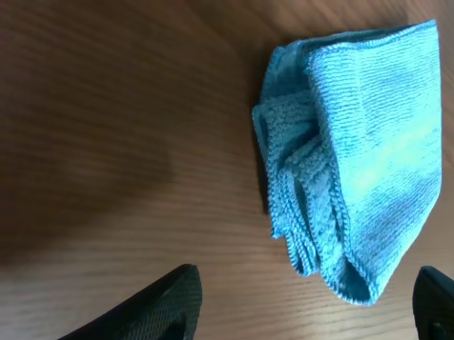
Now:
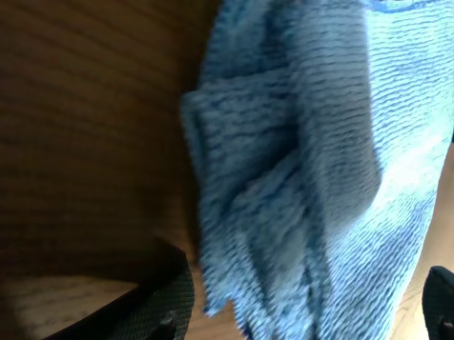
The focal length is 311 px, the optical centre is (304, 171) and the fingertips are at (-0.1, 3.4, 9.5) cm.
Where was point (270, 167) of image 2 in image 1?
[304, 142]
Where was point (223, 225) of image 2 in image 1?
[280, 174]
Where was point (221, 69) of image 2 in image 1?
[272, 92]
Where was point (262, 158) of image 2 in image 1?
[299, 137]
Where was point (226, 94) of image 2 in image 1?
[275, 104]
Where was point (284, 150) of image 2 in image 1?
[312, 134]
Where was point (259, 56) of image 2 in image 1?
[292, 84]
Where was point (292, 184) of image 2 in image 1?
[317, 150]
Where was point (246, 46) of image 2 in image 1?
[284, 79]
